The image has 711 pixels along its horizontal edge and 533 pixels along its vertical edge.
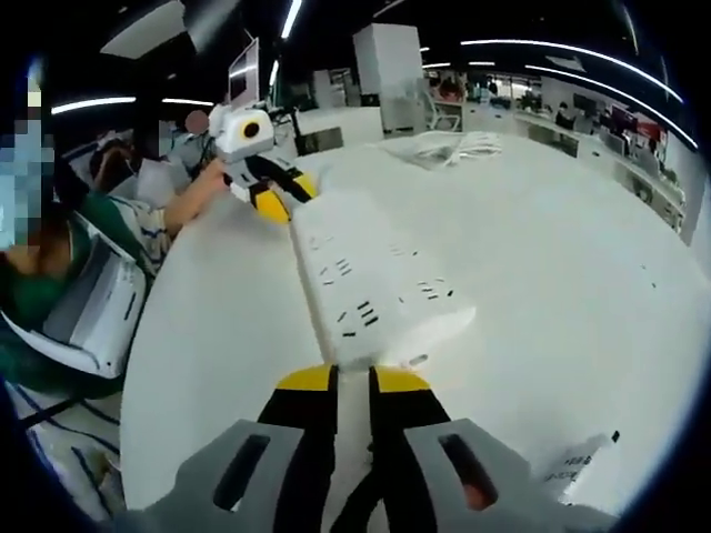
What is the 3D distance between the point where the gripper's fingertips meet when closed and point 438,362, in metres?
0.045

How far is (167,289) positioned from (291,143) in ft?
5.689

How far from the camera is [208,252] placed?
0.889ft

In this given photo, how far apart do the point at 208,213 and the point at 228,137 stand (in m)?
0.197

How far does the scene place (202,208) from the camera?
1.364ft

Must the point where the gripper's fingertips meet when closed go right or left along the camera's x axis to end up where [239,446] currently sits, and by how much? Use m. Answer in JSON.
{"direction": "left", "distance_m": 0.043}

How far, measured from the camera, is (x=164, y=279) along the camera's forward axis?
0.239m

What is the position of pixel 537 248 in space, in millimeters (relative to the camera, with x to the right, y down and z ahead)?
(205, -22, 202)

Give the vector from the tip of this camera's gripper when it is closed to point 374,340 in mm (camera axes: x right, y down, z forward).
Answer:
(2, -12, 8)

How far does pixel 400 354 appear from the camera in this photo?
0.131 meters

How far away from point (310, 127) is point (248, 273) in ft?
6.484

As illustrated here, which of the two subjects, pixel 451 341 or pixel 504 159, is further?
pixel 504 159

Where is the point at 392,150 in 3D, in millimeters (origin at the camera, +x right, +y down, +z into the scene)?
(97, -282, 512)

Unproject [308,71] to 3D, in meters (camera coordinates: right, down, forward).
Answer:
(-0.881, -3.913, 3.433)

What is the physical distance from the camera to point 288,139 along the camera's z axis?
5.196 feet

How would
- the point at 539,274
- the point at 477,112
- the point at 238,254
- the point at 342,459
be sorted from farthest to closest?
the point at 477,112 → the point at 238,254 → the point at 539,274 → the point at 342,459

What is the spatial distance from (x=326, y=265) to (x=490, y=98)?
4548 mm

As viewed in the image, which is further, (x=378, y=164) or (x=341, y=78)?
(x=341, y=78)

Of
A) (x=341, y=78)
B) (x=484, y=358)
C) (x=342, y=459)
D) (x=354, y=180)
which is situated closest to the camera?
(x=342, y=459)

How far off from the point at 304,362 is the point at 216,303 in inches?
4.50

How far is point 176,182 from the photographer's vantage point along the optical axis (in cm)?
94.7

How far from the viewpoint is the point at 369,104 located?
3664 mm

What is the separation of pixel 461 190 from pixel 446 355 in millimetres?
270

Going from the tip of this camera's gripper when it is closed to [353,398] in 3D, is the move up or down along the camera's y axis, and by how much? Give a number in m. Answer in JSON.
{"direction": "down", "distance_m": 0.022}

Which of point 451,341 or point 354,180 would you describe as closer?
point 451,341

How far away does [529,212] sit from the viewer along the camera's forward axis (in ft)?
0.841

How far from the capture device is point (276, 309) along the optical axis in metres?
0.186
